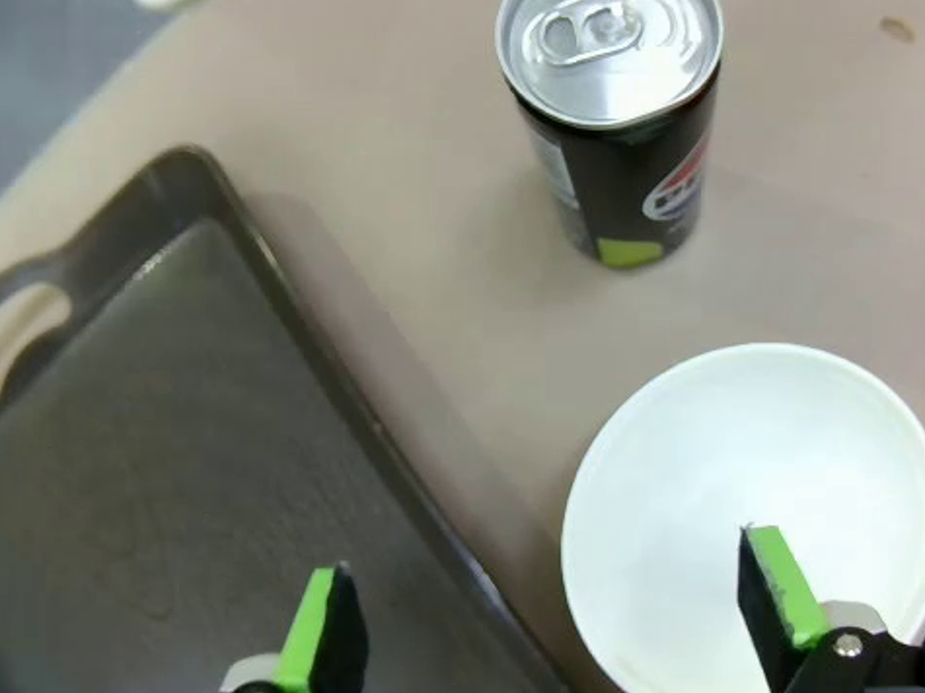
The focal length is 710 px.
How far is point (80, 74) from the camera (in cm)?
125.7
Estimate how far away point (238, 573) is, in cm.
24.7
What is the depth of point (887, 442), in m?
0.17
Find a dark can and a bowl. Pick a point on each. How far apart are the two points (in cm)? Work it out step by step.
Dark can: pixel (612, 26), depth ≈ 14.7 cm
Bowl: pixel (783, 437), depth ≈ 18.7 cm
Offset in the image plane ≈ 11.3 cm
Depth offset = 18.7 − 14.7 = 4.0 cm
Straight-line distance = √(offset in the image plane² + depth offset²) = √(11.3² + 4.0²) = 12.0 cm
